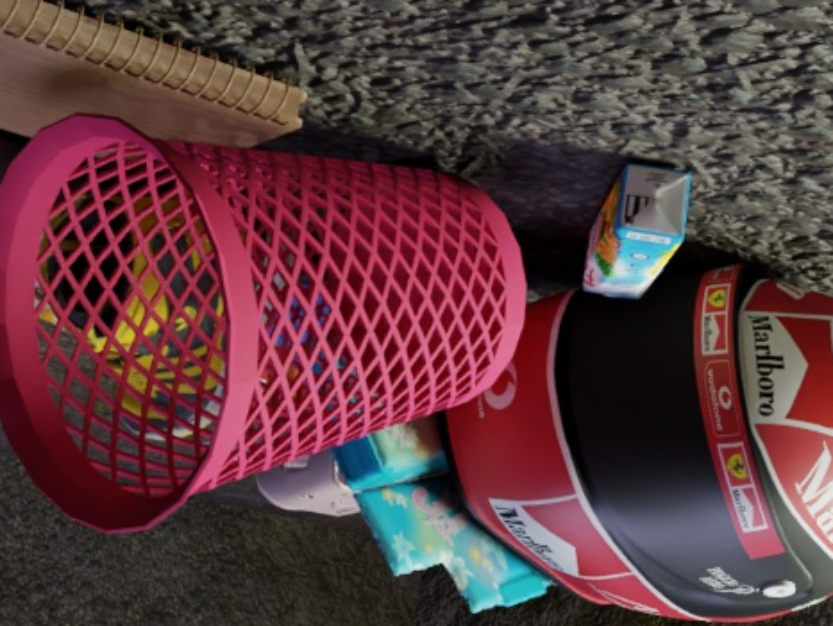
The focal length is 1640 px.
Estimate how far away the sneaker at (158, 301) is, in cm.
95.2
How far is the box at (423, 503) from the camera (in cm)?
99.0
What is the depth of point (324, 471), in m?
1.196
